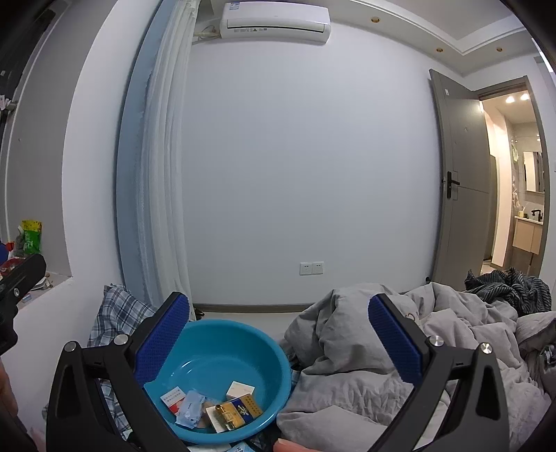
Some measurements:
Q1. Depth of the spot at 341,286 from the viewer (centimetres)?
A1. 152.9 centimetres

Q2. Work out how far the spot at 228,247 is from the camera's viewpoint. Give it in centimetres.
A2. 141.5 centimetres

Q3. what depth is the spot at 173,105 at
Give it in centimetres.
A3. 80.5 centimetres

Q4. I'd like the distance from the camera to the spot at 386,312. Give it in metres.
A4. 0.093 metres

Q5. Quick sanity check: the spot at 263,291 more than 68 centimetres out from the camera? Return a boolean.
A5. true

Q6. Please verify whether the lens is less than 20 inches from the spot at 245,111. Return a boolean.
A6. false

